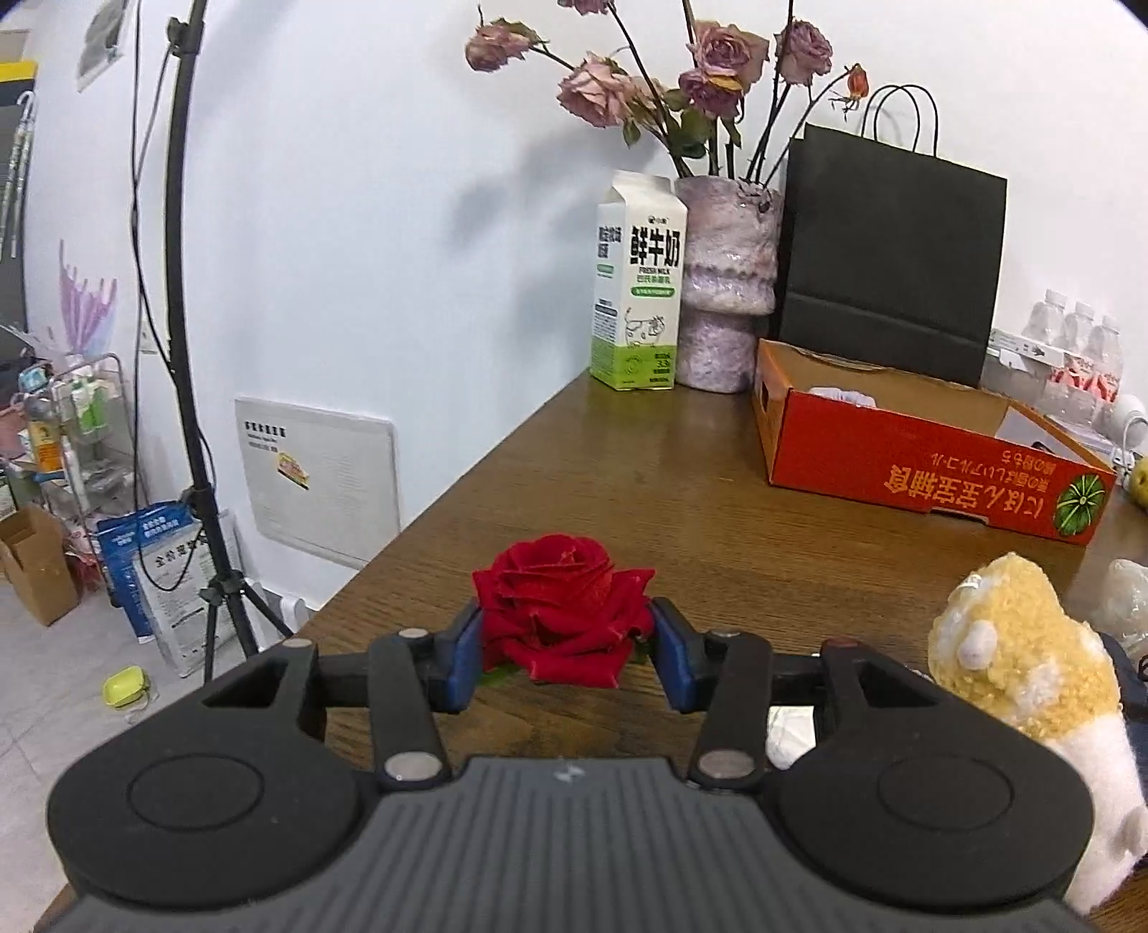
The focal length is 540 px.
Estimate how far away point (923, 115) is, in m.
0.463
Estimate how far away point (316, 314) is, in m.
0.834
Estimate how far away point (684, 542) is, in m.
0.295
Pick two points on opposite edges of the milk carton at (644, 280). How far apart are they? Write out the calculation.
Physical span ≈ 9.0 cm
Opposite edges: (595, 278), (680, 283)
Span in the image = sqrt((680 - 595)^2 + (283 - 278)^2) = 85 px
